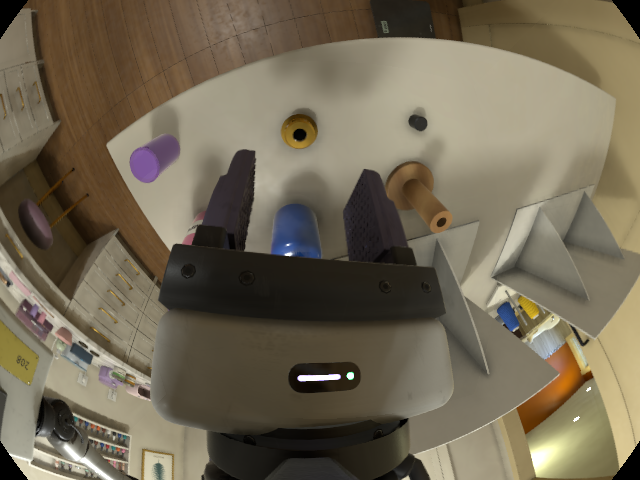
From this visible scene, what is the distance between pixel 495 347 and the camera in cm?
23.4

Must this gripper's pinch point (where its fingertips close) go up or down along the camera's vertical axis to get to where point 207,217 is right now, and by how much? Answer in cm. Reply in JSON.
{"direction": "down", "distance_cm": 2.4}

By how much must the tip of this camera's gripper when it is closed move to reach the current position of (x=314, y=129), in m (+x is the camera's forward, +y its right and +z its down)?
(0.076, 0.003, -0.075)

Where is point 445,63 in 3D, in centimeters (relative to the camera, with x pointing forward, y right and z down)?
(16.2, 13.1, -18.5)

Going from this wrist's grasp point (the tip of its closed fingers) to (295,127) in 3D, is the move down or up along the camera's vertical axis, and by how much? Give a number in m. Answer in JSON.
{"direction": "up", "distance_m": 0.069}

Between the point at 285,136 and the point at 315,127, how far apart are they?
1.30 inches

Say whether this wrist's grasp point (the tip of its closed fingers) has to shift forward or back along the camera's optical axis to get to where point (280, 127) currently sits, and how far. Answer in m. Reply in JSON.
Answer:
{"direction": "forward", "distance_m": 0.073}

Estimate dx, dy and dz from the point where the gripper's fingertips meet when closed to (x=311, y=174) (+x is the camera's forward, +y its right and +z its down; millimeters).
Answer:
(109, 0, -38)

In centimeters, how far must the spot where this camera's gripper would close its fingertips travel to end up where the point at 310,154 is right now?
11.0

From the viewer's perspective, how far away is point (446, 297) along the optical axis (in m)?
0.313

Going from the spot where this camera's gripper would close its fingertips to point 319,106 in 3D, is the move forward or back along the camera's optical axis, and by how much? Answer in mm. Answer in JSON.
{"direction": "forward", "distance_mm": 64}

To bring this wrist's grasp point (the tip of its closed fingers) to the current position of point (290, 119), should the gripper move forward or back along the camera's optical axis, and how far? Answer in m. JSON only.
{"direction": "forward", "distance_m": 0.067}

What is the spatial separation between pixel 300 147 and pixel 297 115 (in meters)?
0.033

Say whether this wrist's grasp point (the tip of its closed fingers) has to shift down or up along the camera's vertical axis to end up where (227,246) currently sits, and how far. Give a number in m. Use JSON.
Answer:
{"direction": "down", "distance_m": 0.034}

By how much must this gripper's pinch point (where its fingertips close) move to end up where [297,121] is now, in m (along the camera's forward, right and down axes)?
(0.056, -0.011, -0.073)

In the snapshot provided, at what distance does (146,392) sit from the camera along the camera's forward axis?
1.136 meters

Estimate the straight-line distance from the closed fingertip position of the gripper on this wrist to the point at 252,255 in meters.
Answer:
0.072

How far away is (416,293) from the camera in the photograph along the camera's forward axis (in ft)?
0.238

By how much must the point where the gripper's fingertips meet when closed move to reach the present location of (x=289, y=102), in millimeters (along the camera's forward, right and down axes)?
(58, -20, -97)

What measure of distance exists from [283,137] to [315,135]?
31 mm
